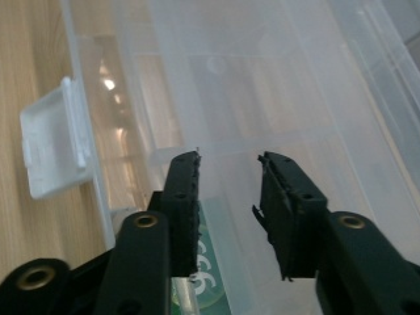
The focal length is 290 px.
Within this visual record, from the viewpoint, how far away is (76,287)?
0.205 feet

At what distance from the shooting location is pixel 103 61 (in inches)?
12.28

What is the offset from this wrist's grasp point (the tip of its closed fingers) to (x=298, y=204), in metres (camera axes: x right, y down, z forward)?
(0.016, 0.006, -0.036)

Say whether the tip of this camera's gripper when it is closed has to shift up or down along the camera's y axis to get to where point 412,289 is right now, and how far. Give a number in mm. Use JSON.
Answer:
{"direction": "down", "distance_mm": 17}

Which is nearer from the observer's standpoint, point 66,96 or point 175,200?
point 175,200

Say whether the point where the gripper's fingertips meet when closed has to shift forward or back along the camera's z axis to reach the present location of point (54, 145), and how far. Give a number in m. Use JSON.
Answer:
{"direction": "forward", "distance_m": 0.087}

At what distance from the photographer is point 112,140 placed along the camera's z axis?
28.3 centimetres

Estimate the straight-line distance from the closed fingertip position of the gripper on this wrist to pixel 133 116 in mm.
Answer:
214

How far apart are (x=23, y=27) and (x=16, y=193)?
17.6 cm

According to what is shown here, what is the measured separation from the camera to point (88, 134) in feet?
0.577

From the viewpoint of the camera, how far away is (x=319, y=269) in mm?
77

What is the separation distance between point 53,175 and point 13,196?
6.9 cm

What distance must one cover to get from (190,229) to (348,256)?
1.59 inches

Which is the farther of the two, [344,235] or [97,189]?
[97,189]

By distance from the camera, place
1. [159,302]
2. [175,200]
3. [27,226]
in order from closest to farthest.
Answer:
[159,302] → [175,200] → [27,226]

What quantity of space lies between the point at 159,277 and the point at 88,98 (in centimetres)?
27.5

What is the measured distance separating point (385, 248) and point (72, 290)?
6.8 centimetres

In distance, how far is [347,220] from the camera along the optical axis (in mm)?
73

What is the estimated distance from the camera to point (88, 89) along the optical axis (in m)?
0.293

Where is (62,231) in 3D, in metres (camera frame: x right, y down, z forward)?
(-0.125, 0.063, 0.239)

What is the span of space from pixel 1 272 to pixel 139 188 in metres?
0.124

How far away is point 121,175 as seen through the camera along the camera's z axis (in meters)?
0.274

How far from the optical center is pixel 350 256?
0.194 feet

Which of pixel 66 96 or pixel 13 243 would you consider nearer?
pixel 66 96

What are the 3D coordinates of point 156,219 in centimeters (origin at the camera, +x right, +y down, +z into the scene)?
(-1.4, 1.6, 7.2)

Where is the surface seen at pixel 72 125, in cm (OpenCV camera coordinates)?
(-8.5, -2.0, 17.5)

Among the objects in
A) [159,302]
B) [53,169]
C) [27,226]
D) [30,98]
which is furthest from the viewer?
[30,98]
